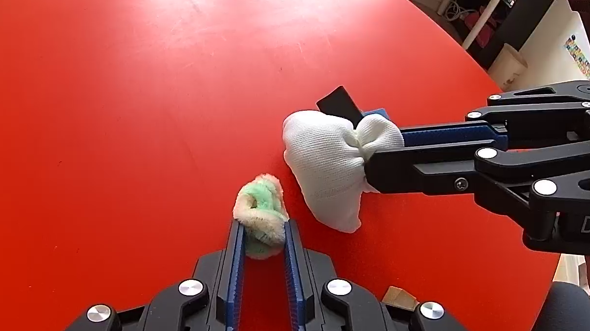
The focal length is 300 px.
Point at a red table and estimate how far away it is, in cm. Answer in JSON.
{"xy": [163, 46], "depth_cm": 19.2}
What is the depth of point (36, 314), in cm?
8.8
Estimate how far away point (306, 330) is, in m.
0.066
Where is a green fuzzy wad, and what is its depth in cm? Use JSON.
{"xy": [261, 212], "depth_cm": 11.6}
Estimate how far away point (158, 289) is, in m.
0.110
